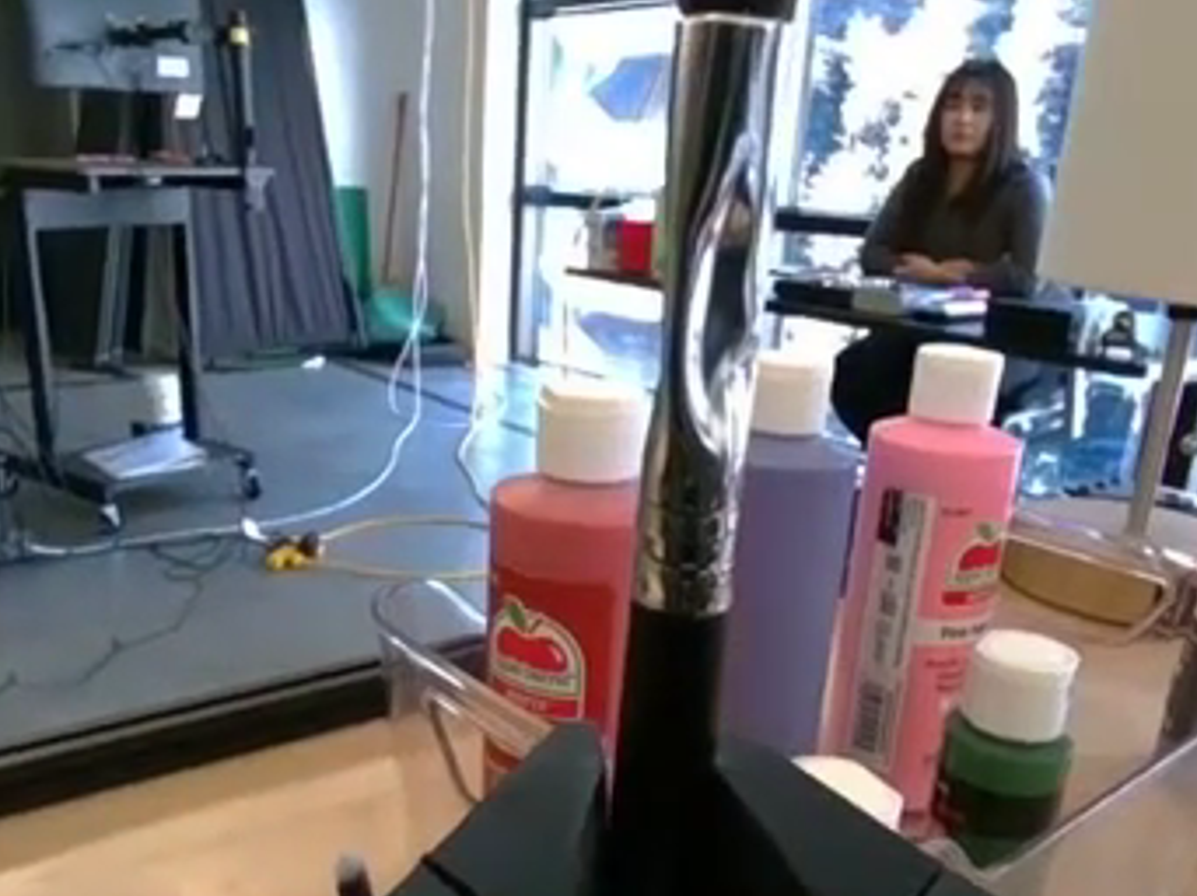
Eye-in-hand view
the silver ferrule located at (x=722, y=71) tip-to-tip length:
4.3 cm
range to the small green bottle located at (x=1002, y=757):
30.0 cm
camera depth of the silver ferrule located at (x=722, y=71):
7.7 cm
